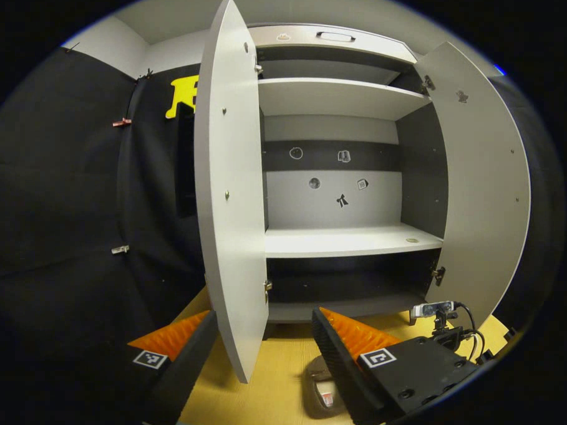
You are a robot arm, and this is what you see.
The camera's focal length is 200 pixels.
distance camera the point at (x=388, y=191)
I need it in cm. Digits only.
66
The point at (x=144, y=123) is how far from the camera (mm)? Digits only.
772
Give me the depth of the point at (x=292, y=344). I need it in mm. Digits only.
437
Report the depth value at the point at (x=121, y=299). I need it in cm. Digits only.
67
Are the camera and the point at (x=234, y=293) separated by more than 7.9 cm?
yes
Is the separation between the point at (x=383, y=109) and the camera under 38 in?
yes
